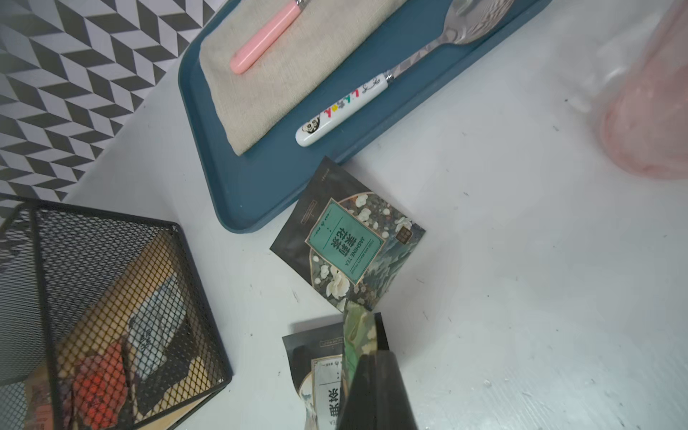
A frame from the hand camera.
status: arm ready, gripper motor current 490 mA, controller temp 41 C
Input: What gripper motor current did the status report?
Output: The gripper motor current was 490 mA.
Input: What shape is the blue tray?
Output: rectangle with rounded corners
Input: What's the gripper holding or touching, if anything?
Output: a dark floral-patterned packet
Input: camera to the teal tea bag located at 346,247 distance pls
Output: about 17.7 cm
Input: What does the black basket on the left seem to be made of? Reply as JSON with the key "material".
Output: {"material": "metal mesh"}
